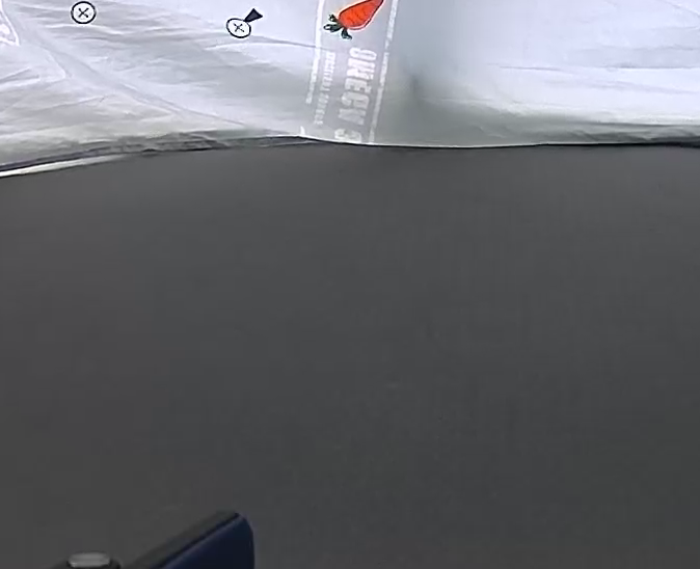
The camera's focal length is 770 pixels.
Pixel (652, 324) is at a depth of 21.7 in.
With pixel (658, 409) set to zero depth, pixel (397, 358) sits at 2.9 in.
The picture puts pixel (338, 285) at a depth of 25.0 in.
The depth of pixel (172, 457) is 19.2 in.
